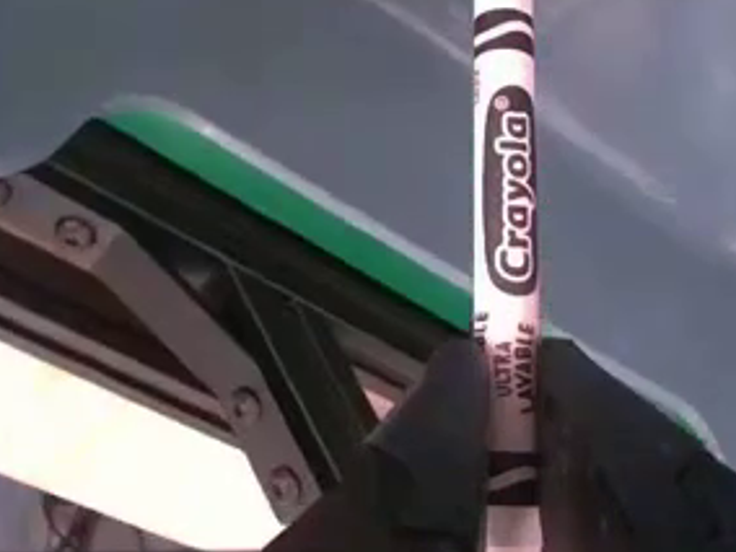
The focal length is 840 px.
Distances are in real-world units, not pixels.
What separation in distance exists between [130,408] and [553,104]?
0.194 m

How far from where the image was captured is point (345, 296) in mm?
222

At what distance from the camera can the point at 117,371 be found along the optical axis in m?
0.248

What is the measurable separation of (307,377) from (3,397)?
0.499 ft

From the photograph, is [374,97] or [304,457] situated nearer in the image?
[374,97]

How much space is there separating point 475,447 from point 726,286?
14.9 cm

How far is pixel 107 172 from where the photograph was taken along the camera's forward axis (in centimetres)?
20.0

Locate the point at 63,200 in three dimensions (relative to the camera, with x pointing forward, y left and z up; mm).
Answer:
(196, 69, 17)

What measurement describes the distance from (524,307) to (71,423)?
25.9cm

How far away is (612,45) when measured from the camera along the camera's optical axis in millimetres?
171

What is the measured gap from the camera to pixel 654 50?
0.561 ft

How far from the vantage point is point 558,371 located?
93mm

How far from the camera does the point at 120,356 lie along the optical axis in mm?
242

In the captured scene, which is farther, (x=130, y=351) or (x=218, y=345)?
(x=130, y=351)

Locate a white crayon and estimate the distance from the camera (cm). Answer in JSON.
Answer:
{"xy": [504, 203], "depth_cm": 10.3}

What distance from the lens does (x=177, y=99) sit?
0.143 metres

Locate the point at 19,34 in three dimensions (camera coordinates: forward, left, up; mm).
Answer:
(125, 51, 35)
